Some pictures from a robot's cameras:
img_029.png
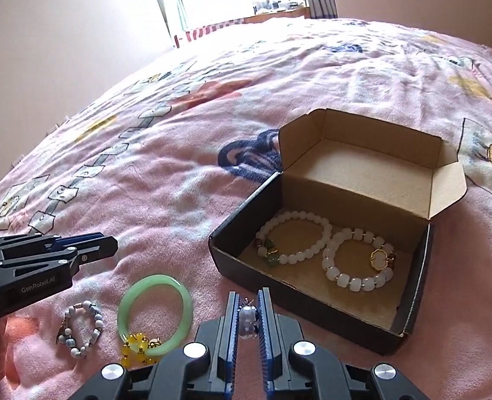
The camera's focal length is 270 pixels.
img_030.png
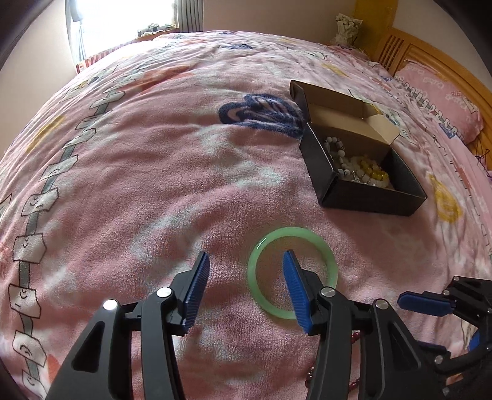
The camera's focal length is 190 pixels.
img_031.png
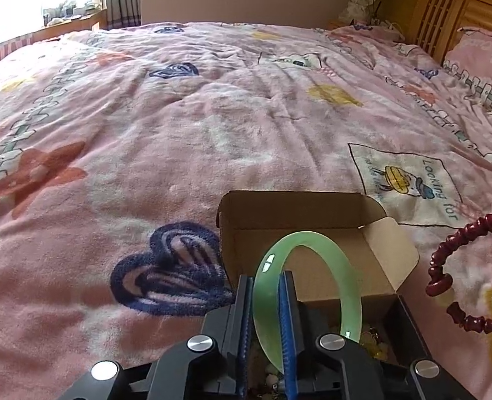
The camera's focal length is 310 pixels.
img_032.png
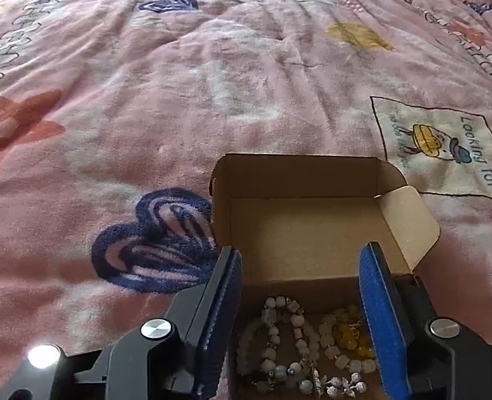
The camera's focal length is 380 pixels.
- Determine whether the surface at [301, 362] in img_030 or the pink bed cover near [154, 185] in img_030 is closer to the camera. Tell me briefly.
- Looks like the surface at [301, 362] in img_030.
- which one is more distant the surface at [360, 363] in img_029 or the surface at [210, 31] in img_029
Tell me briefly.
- It would be the surface at [210, 31] in img_029.
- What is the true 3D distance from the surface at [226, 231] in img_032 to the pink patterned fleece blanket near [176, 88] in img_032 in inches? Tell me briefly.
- 9.9 in or so.
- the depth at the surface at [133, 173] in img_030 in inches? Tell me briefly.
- Somewhere near 6.7 in.
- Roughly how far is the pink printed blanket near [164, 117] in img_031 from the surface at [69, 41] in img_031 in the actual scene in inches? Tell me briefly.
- About 35.3 in.
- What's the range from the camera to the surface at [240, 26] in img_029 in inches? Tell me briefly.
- Looks like 47.6 in.
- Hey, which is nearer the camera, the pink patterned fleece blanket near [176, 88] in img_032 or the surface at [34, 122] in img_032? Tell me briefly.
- The surface at [34, 122] in img_032 is nearer the lens.
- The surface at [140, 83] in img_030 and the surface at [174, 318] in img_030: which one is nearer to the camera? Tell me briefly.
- Pretty sure it's the surface at [174, 318] in img_030.
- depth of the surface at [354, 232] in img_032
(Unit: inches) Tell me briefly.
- Close to 12.2 in.
